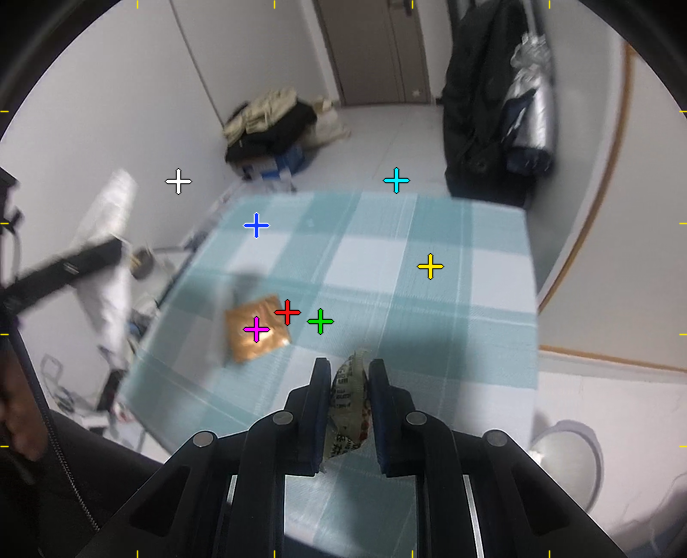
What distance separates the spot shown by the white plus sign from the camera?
About 901mm.
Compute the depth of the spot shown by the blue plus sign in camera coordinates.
About 350mm.
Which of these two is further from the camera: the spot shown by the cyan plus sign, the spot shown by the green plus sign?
The spot shown by the cyan plus sign.
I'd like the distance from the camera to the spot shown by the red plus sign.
About 255mm.
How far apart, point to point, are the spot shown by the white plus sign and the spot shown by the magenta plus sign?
About 1065mm.
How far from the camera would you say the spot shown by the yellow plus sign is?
About 247mm.
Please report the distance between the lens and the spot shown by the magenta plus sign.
About 242mm.
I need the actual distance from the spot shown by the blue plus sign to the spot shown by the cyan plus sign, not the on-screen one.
About 918mm.
